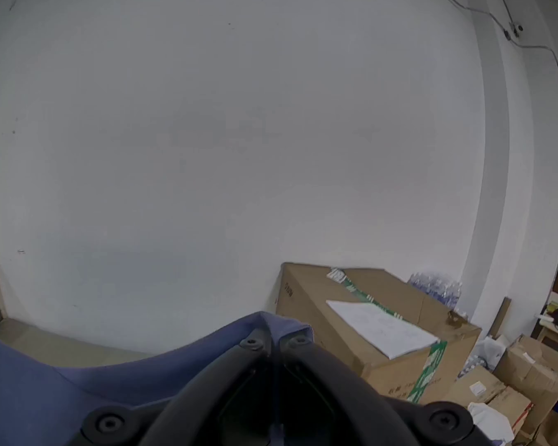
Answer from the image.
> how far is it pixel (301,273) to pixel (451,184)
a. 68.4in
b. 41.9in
b
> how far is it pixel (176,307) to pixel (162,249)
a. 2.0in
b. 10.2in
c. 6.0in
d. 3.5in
b
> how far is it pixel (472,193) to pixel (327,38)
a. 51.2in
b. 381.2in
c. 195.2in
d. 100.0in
a
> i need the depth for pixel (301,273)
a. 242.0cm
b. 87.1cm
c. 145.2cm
b
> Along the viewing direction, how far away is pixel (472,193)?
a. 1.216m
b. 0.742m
a
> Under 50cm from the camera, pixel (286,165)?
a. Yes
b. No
b
